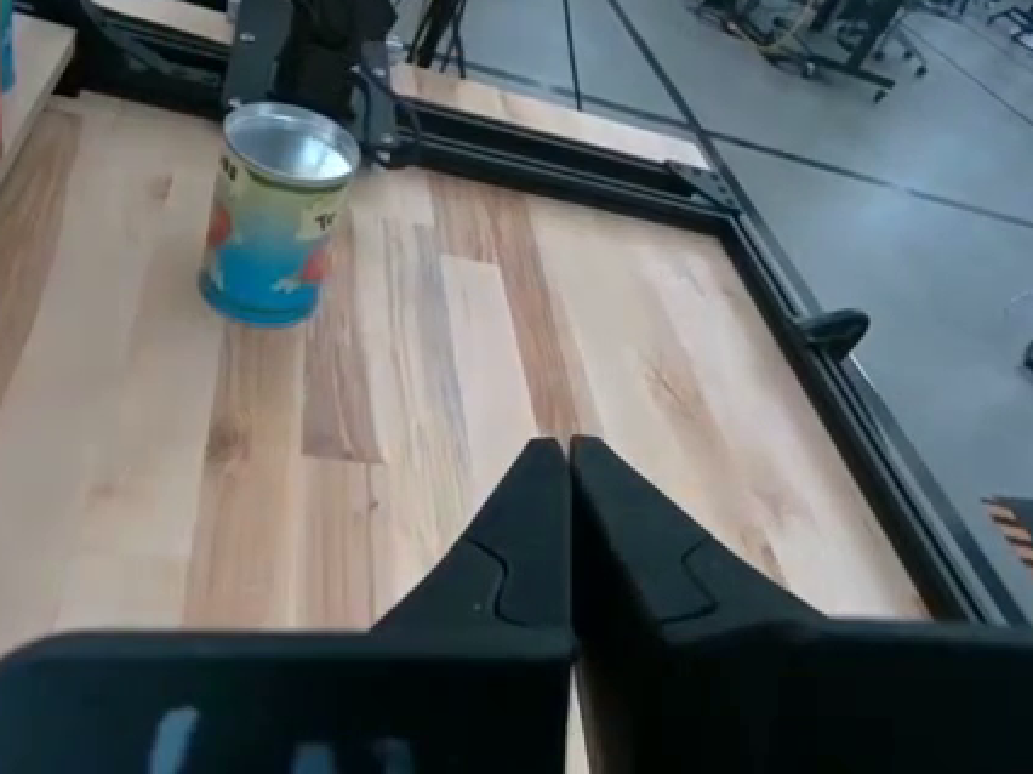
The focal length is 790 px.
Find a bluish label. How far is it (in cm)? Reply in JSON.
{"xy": [275, 217], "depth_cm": 37.9}
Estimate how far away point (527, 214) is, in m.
0.607
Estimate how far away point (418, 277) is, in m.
0.503
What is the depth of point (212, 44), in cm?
59.9
